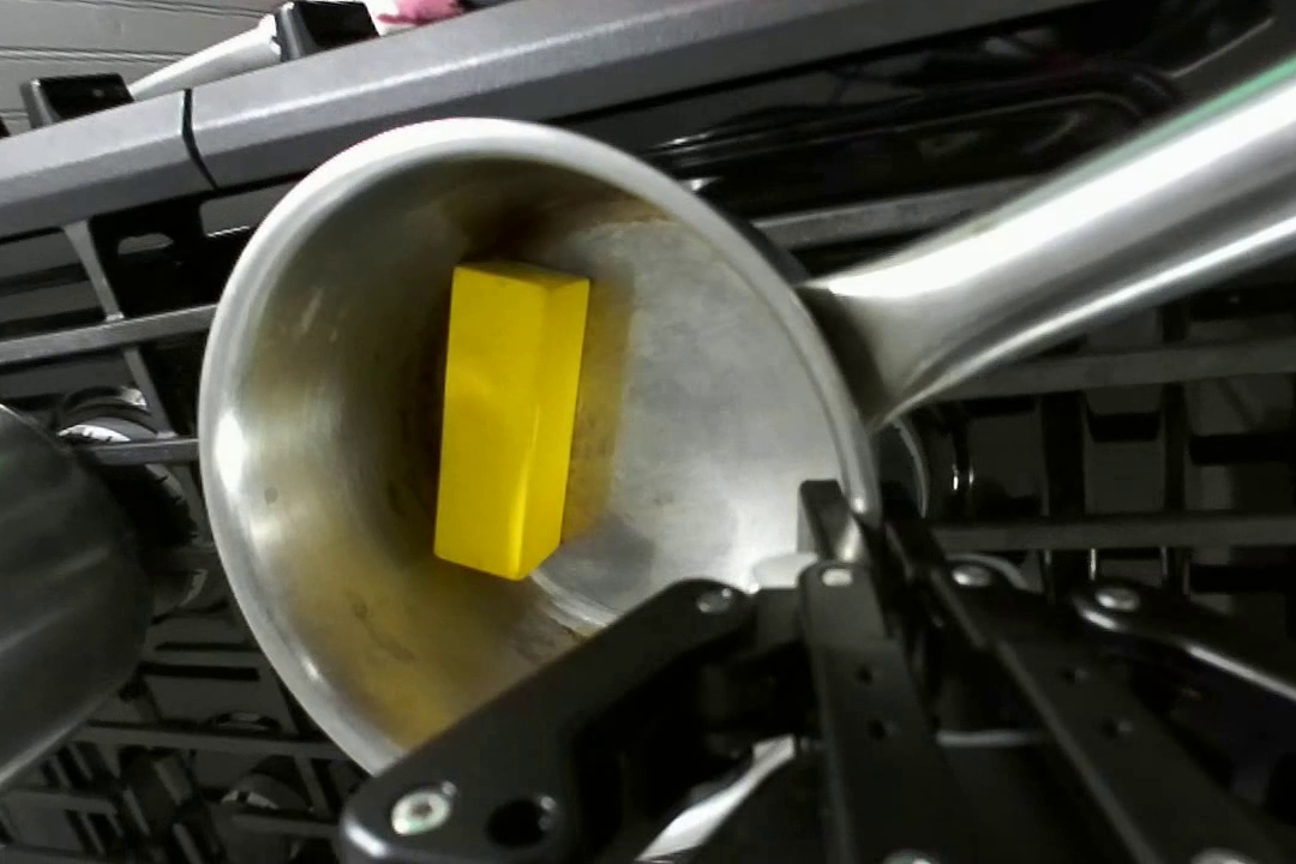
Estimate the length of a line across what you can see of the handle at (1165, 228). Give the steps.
Real size ≈ 2.9 cm
Edge pixels: (1125, 140), (1194, 289)
Size in the image = √((1194 − 1125)² + (289 − 140)²) = 164 px
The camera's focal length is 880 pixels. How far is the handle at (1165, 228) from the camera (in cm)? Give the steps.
Distance from the camera = focal length × real size / size in the image = 880 × 2.9 / 164 = 15.6 cm
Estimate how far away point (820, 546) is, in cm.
14.7
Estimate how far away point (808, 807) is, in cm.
8.6
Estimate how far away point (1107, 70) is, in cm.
23.9
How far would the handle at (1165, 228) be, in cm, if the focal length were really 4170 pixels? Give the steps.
Distance from the camera = focal length × real size / size in the image = 4170 × 2.9 / 164 = 73.7 cm
